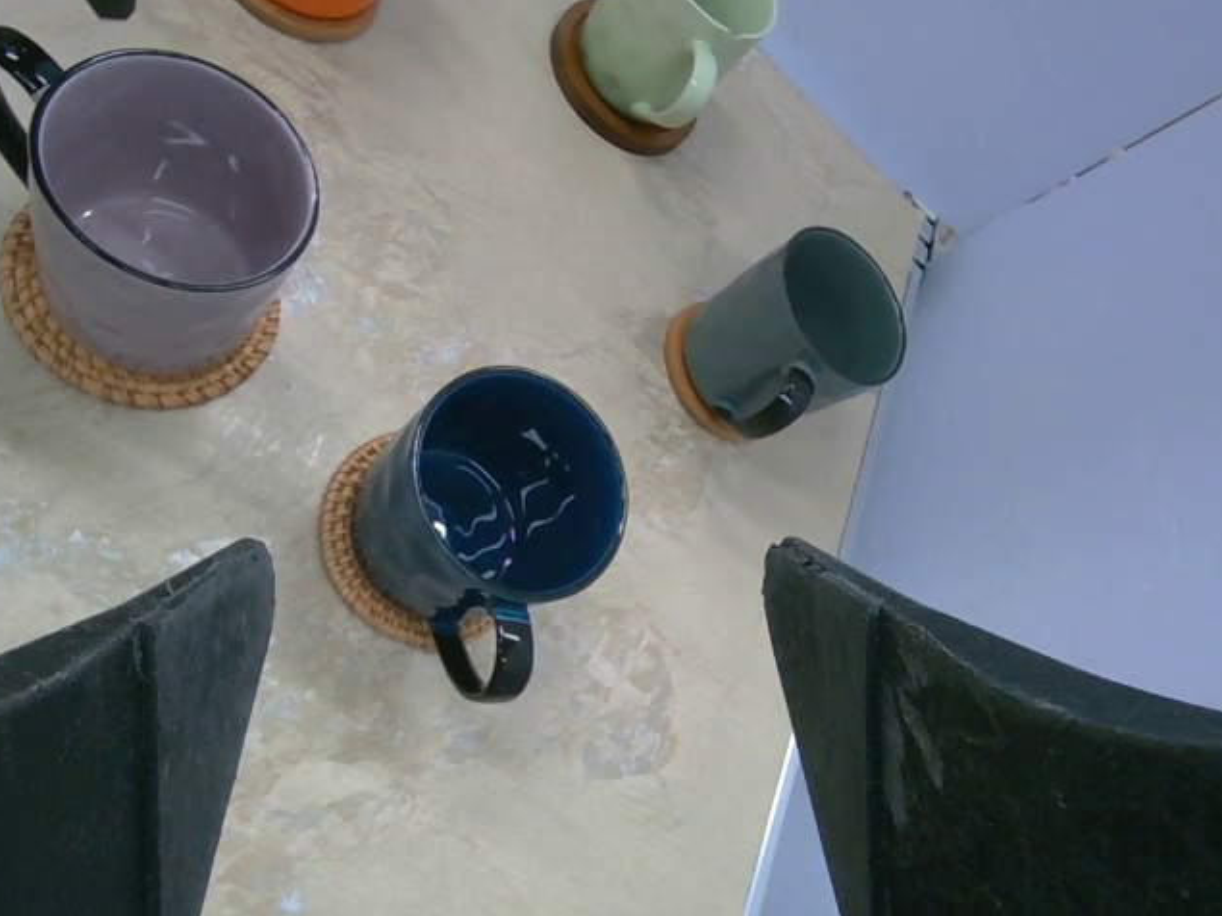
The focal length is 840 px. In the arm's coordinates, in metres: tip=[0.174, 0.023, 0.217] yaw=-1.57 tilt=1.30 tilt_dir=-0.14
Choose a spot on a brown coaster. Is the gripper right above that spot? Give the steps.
Brown coaster: at (124, 387)
Going straight down, the gripper lands at: (273, 684)
Gap right in the picture: about -0.072 m
Gap up in the picture: about 0.107 m
Picture right, in the arm's axes = (cos(yaw), sin(yaw)) = (cos(-1.57), sin(-1.57)) = (0.001, -1.000)
Picture up, in the arm's axes = (-sin(yaw), cos(yaw)) = (1.000, 0.001)
Move = gap right * picture right + gap up * picture up = -0.072 * (0.001, -1.000) + 0.107 * (1.000, 0.001) = (0.107, 0.072) m
Target = tip + move = (0.174, 0.023) + (0.107, 0.072) = (0.281, 0.095) m
Distance to move = sqrt(0.107^2 + 0.072^2) = 0.129 m
Lined up (within 0.02 m)? 0.129 >= 0.02, so no
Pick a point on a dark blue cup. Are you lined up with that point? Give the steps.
Dark blue cup: at (491, 499)
Going straight down, the gripper lands at: (273, 684)
Gap right in the picture: about 0.085 m
Gap up in the picture: about 0.085 m
Picture right, in the arm's axes = (cos(yaw), sin(yaw)) = (cos(-1.57), sin(-1.57)) = (0.001, -1.000)
Picture up, in the arm's axes = (-sin(yaw), cos(yaw)) = (1.000, 0.001)
Move = gap right * picture right + gap up * picture up = 0.085 * (0.001, -1.000) + 0.085 * (1.000, 0.001) = (0.085, -0.085) m
Target = tip + move = (0.174, 0.023) + (0.085, -0.085) = (0.259, -0.062) m
Distance to move = sqrt(0.085^2 + (-0.085)^2) = 0.120 m
Lined up (within 0.02 m)? 0.120 >= 0.02, so no
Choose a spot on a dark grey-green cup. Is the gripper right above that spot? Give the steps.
Dark grey-green cup: at (797, 335)
Going straight down, the gripper lands at: (273, 684)
Gap right in the picture: about 0.213 m
Gap up in the picture: about 0.168 m
Picture right, in the arm's axes = (cos(yaw), sin(yaw)) = (cos(-1.57), sin(-1.57)) = (0.001, -1.000)
Picture up, in the arm's axes = (-sin(yaw), cos(yaw)) = (1.000, 0.001)
Move = gap right * picture right + gap up * picture up = 0.213 * (0.001, -1.000) + 0.168 * (1.000, 0.001) = (0.168, -0.213) m
Target = tip + move = (0.174, 0.023) + (0.168, -0.213) = (0.342, -0.190) m
Distance to move = sqrt(0.168^2 + (-0.213)^2) = 0.271 m
Lined up (within 0.02 m)? 0.271 >= 0.02, so no
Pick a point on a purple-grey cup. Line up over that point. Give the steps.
Purple-grey cup: at (162, 162)
Going straight down, the gripper lands at: (273, 684)
Gap right in the picture: about -0.074 m
Gap up in the picture: about 0.180 m
Picture right, in the arm's axes = (cos(yaw), sin(yaw)) = (cos(-1.57), sin(-1.57)) = (0.001, -1.000)
Picture up, in the arm's axes = (-sin(yaw), cos(yaw)) = (1.000, 0.001)
Move = gap right * picture right + gap up * picture up = -0.074 * (0.001, -1.000) + 0.180 * (1.000, 0.001) = (0.180, 0.074) m
Target = tip + move = (0.174, 0.023) + (0.180, 0.074) = (0.354, 0.097) m
Distance to move = sqrt(0.180^2 + 0.074^2) = 0.195 m
Lined up to begin with (within 0.02 m)? 0.195 >= 0.02, so no
